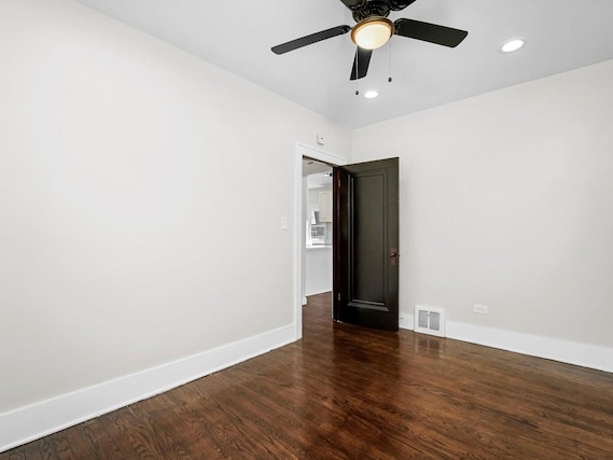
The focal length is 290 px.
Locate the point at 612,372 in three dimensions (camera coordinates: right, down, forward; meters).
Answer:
(2.67, 1.24, 2.59)

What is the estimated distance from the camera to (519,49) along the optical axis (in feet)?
8.07

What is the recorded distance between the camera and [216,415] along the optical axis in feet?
6.44

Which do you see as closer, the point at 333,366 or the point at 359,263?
the point at 333,366

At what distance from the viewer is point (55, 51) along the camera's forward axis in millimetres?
1821

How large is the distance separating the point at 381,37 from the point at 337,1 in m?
0.46

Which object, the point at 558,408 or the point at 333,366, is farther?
the point at 333,366

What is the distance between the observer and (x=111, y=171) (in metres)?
2.05

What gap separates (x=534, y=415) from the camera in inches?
77.6

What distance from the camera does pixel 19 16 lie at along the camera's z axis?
1700mm

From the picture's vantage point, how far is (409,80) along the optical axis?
296cm

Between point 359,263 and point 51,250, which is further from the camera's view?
point 359,263

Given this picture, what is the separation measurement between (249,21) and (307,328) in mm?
3317

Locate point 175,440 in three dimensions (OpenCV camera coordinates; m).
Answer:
(-0.78, 1.25, 1.72)

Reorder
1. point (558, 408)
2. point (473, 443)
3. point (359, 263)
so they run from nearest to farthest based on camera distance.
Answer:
point (473, 443) < point (558, 408) < point (359, 263)

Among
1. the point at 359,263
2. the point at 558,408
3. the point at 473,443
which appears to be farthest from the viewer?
the point at 359,263

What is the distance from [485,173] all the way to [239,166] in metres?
2.68

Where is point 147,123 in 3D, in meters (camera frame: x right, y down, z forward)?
(-1.22, -0.82, 2.22)

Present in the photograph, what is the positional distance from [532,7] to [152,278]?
330 centimetres

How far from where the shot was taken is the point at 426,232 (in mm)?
3704

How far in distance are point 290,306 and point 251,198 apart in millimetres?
1308

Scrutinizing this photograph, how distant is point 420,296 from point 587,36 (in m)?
2.84

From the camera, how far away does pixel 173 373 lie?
7.67ft
